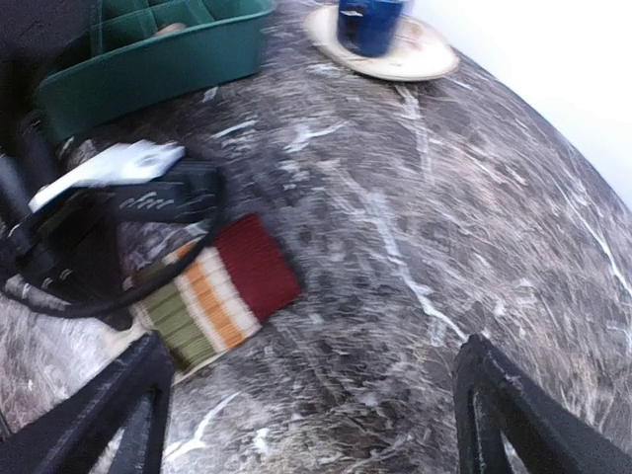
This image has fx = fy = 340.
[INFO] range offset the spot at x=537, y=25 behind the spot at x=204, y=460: 0.15 m
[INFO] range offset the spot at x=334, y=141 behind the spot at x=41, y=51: 0.22 m
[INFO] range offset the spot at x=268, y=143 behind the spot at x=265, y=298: 0.07 m
